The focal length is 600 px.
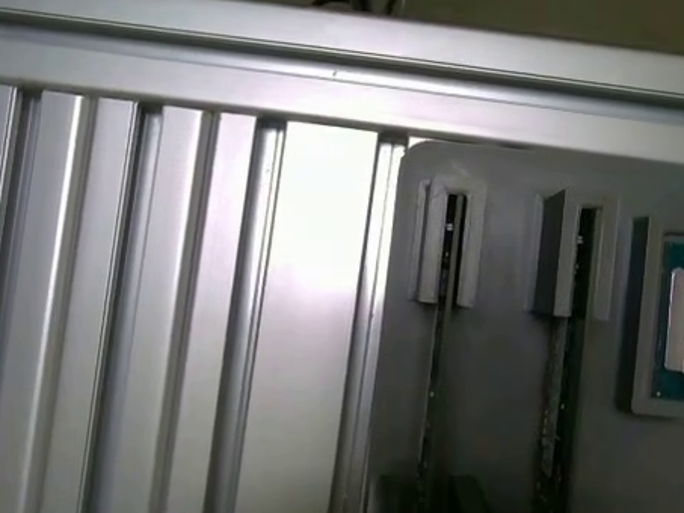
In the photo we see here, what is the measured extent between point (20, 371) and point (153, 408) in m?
0.04

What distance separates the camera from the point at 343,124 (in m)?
0.20

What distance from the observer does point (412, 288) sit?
7.00 inches

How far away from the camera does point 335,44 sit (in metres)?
0.19

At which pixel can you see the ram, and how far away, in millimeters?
(435, 358), 176 millimeters

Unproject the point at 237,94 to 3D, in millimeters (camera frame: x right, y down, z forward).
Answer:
(-33, -52, 196)

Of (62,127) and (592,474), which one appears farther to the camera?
(62,127)

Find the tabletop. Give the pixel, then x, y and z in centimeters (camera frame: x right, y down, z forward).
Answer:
(94, 328), at (-8.0, 2.3, 19.7)

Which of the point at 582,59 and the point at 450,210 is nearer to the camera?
the point at 450,210

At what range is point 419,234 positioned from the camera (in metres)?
0.17

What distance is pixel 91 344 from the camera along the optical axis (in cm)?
19.7

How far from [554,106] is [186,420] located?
0.16m

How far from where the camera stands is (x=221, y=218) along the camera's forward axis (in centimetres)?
19.6

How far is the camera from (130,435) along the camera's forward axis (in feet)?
0.64

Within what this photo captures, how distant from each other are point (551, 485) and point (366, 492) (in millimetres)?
56

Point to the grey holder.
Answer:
(500, 418)

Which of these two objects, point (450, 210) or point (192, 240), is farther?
point (192, 240)

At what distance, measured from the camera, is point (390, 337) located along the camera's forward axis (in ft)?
0.59

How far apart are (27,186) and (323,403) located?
0.12 meters

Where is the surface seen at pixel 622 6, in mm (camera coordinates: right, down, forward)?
(499, -444, 1032)
